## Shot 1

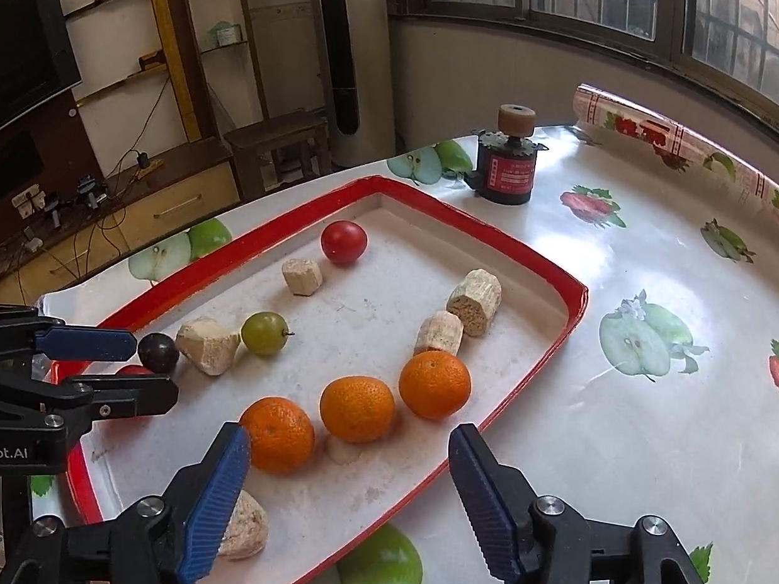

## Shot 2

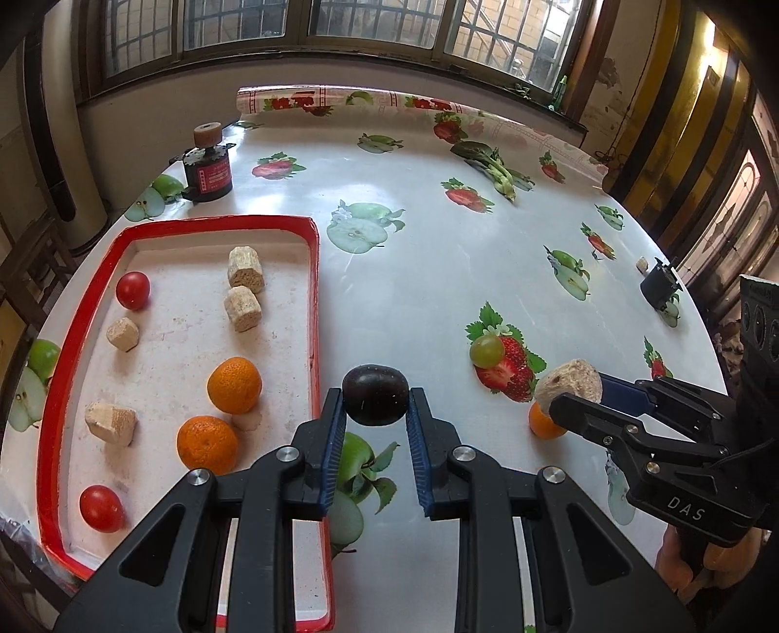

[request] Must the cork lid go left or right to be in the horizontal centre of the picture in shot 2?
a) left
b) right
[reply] b
